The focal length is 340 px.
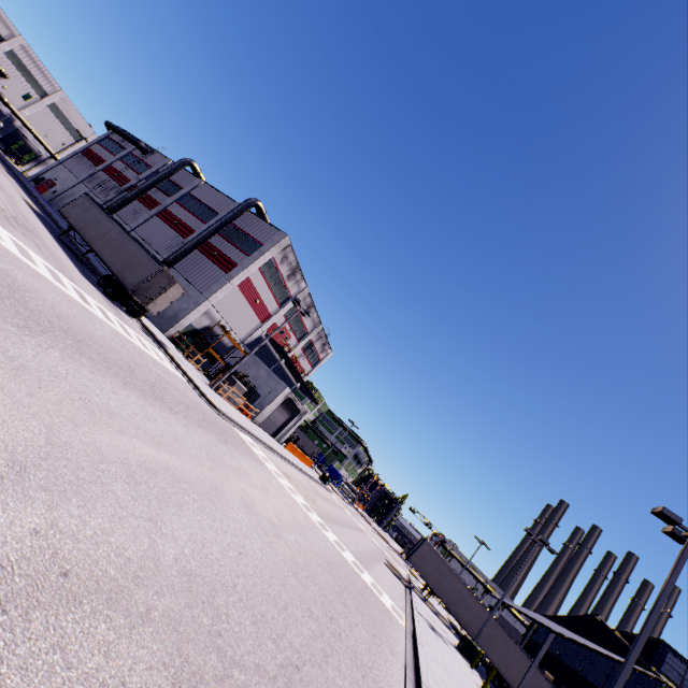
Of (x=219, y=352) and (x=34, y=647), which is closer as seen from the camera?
(x=34, y=647)

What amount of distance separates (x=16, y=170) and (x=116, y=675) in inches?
2531

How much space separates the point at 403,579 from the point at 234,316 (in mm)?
32607

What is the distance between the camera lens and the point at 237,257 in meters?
34.0

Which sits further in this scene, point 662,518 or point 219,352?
point 219,352

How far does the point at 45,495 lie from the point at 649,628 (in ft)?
56.3

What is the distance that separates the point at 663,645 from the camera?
24734 millimetres

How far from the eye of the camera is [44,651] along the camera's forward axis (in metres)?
2.80

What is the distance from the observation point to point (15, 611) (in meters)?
2.87

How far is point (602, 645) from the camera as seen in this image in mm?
29109

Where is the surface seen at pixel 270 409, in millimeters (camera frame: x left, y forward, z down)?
(7439, 34750, 6570)

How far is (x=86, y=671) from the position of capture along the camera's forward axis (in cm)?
295

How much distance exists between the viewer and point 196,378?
79.0 feet

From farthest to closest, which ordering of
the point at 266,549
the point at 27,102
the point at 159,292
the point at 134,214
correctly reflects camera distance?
the point at 27,102 → the point at 134,214 → the point at 159,292 → the point at 266,549

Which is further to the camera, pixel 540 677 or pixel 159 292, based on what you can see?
pixel 540 677

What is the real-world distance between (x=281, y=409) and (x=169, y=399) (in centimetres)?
2429

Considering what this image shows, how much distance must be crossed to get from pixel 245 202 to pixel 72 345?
97.7 feet

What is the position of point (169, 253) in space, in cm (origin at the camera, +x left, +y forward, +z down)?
(1809, 3562, -941)

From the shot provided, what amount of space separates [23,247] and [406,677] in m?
20.3

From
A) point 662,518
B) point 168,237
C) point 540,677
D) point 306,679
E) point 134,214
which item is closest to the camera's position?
point 306,679

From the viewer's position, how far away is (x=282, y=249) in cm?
3509

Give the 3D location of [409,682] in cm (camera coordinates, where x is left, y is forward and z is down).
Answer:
(-185, 977, 960)

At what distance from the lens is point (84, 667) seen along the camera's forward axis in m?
2.96
